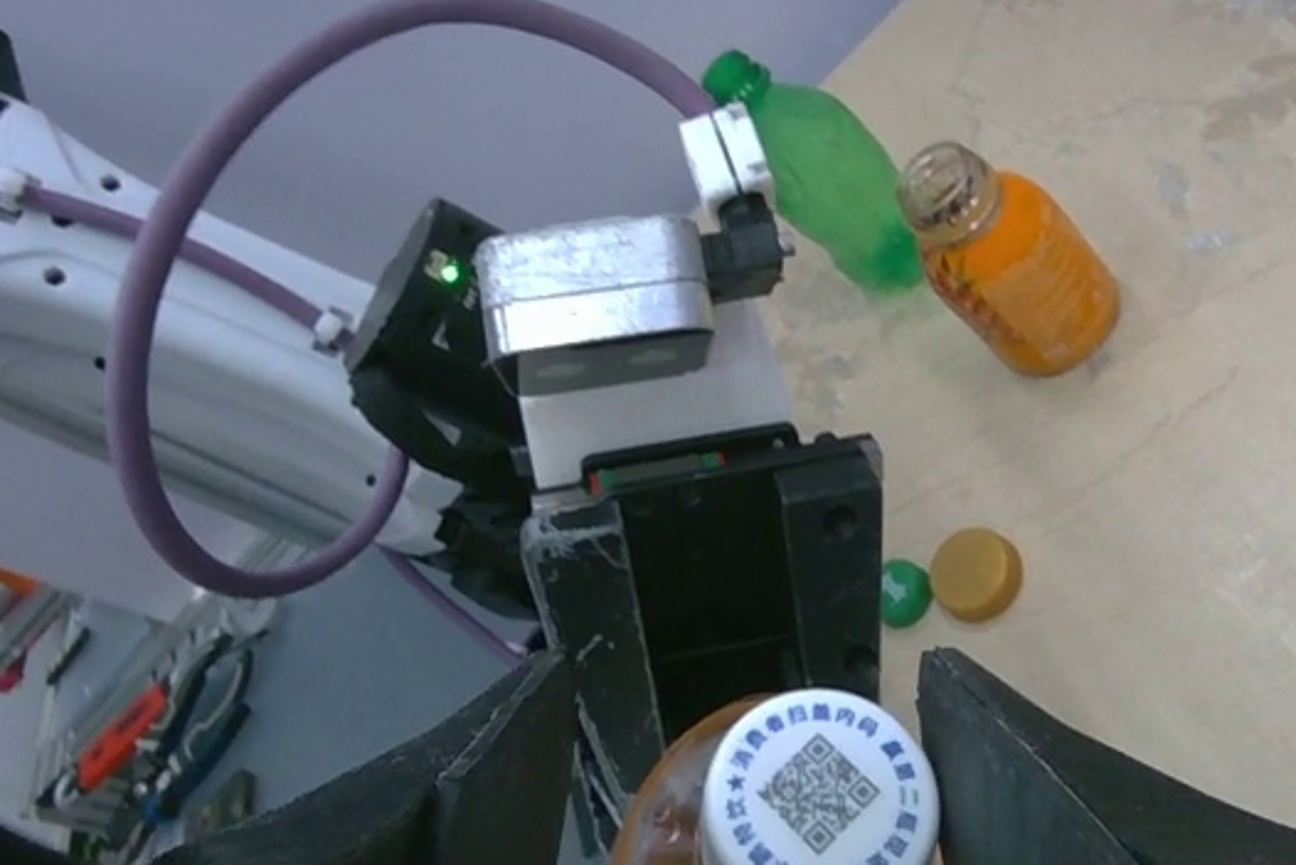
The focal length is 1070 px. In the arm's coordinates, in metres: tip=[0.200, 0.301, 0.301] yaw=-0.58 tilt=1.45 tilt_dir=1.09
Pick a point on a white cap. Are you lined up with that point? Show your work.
White cap: pixel (819, 802)
Spot straight below the gripper: below the picture
Offset right in the picture ≈ 0.013 m
Offset up in the picture ≈ -0.021 m (measured parallel to the ground, though from here the point appears above the landing spot)
Picture right, in the arm's axes = (cos(yaw), sin(yaw)) = (cos(-0.58), sin(-0.58)) = (0.836, -0.548)
Picture up, in the arm's axes = (-sin(yaw), cos(yaw)) = (0.548, 0.836)
Move = offset right · picture right + offset up · picture up = 0.013 · (0.836, -0.548) + (-0.021) · (0.548, 0.836) = (-0.001, -0.025) m
Goal = tip + move = (0.200, 0.301) + (-0.001, -0.025) = (0.199, 0.276) m
Distance to move = √((-0.001)² + (-0.025)²) = 0.025 m
Lined up (within 0.02 m)? 0.025 ≥ 0.02, so no
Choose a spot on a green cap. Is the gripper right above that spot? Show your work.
Green cap: pixel (907, 587)
Spot straight below the gripper: below the picture
Offset right in the picture ≈ -0.125 m
Offset up in the picture ≈ 0.175 m
Picture right, in the arm's axes = (cos(yaw), sin(yaw)) = (cos(-0.58), sin(-0.58)) = (0.836, -0.548)
Picture up, in the arm's axes = (-sin(yaw), cos(yaw)) = (0.548, 0.836)
Move = offset right · picture right + offset up · picture up = -0.125 · (0.836, -0.548) + 0.175 · (0.548, 0.836) = (-0.009, 0.215) m
Goal = tip + move = (0.200, 0.301) + (-0.009, 0.215) = (0.191, 0.516) m
Distance to move = √((-0.009)² + 0.215²) = 0.215 m
Lined up (within 0.02 m)? 0.215 ≥ 0.02, so no
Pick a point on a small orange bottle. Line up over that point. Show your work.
Small orange bottle: pixel (1016, 272)
Spot straight below the gripper: below the picture
Offset right in the picture ≈ -0.020 m
Offset up in the picture ≈ 0.255 m
Picture right, in the arm's axes = (cos(yaw), sin(yaw)) = (cos(-0.58), sin(-0.58)) = (0.836, -0.548)
Picture up, in the arm's axes = (-sin(yaw), cos(yaw)) = (0.548, 0.836)
Move = offset right · picture right + offset up · picture up = -0.020 · (0.836, -0.548) + 0.255 · (0.548, 0.836) = (0.123, 0.224) m
Goal = tip + move = (0.200, 0.301) + (0.123, 0.224) = (0.323, 0.525) m
Distance to move = √(0.123² + 0.224²) = 0.256 m
Lined up already (within 0.02 m)? 0.256 ≥ 0.02, so no
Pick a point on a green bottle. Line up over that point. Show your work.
Green bottle: pixel (834, 168)
Spot straight below the gripper: below the picture
Offset right in the picture ≈ -0.088 m
Offset up in the picture ≈ 0.352 m
Picture right, in the arm's axes = (cos(yaw), sin(yaw)) = (cos(-0.58), sin(-0.58)) = (0.836, -0.548)
Picture up, in the arm's axes = (-sin(yaw), cos(yaw)) = (0.548, 0.836)
Move = offset right · picture right + offset up · picture up = -0.088 · (0.836, -0.548) + 0.352 · (0.548, 0.836) = (0.119, 0.342) m
Goal = tip + move = (0.200, 0.301) + (0.119, 0.342) = (0.319, 0.643) m
Distance to move = √(0.119² + 0.342²) = 0.362 m
Lined up already (within 0.02 m)? 0.362 ≥ 0.02, so no
